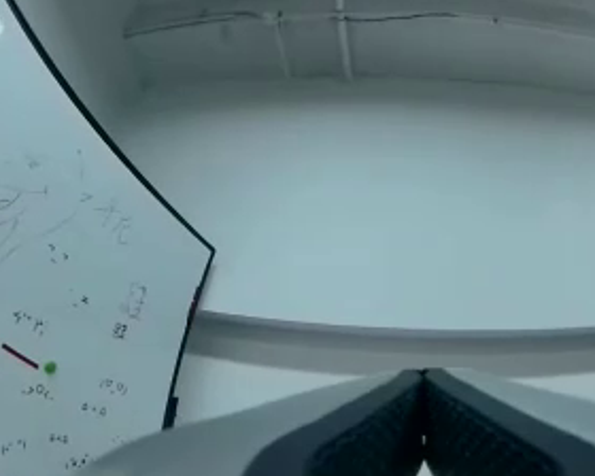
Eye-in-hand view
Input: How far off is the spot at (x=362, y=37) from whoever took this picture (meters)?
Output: 1.64 m
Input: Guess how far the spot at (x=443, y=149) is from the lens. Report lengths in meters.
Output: 1.38 m
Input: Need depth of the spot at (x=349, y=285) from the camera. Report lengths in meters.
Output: 1.16 m
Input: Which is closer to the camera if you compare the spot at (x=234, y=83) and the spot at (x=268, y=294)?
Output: the spot at (x=268, y=294)
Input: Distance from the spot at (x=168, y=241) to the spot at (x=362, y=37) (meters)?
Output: 1.50 m
